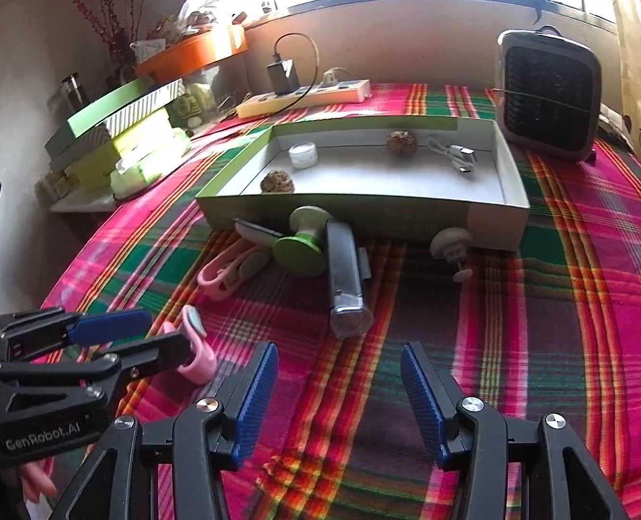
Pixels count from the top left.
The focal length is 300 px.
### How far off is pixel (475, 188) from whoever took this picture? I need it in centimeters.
About 21.0 cm.

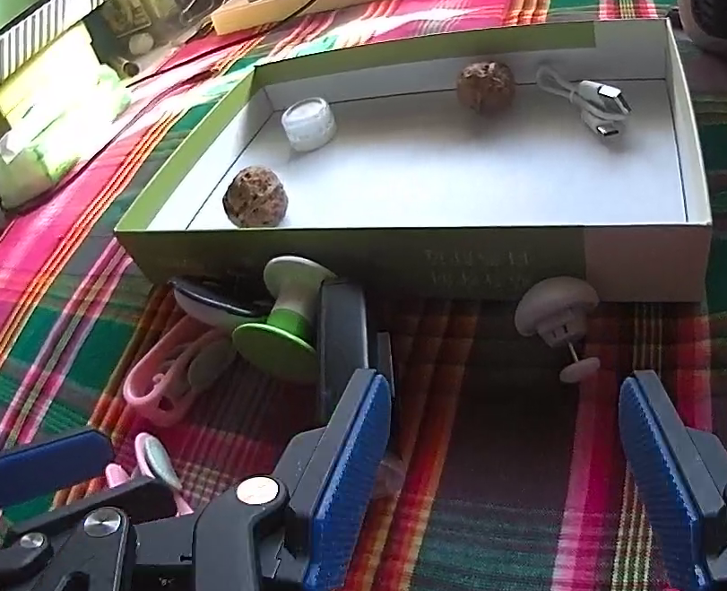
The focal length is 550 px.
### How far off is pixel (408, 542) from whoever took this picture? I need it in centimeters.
About 14.3 cm.

